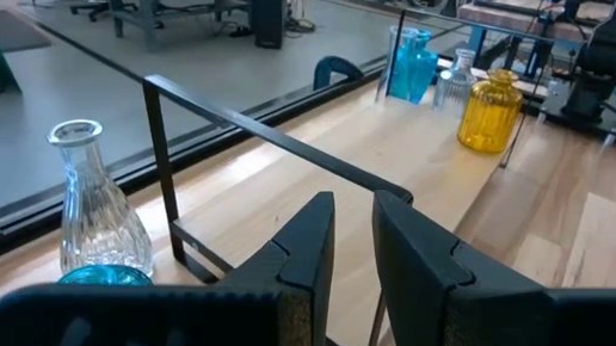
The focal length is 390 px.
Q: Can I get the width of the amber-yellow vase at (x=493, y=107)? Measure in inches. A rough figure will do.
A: 2 inches
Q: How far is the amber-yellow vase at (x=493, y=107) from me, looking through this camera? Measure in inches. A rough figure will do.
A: 18 inches
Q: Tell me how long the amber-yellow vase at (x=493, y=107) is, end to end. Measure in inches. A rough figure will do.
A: 4 inches
